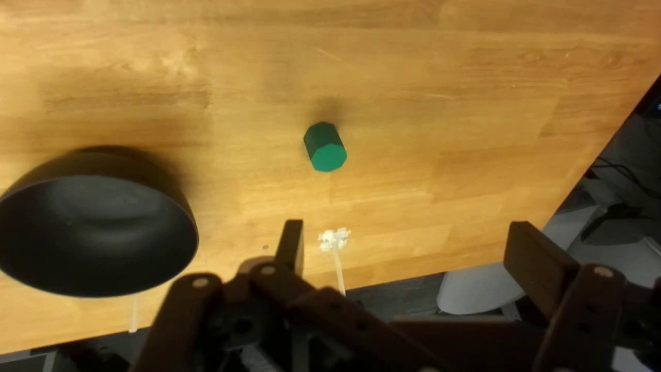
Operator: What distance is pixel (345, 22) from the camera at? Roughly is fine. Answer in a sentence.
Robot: It's 338mm away.
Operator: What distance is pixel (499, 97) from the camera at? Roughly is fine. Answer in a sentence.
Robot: It's 451mm away.
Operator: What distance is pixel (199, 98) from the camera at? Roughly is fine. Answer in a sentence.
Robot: It's 348mm away.
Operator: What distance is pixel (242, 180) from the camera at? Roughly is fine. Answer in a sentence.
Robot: It's 431mm away.
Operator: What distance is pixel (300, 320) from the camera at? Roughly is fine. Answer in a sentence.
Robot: It's 91mm away.
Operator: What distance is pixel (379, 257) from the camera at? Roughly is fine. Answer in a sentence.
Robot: It's 626mm away.
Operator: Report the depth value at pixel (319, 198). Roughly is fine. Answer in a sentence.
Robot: I'd say 486mm.
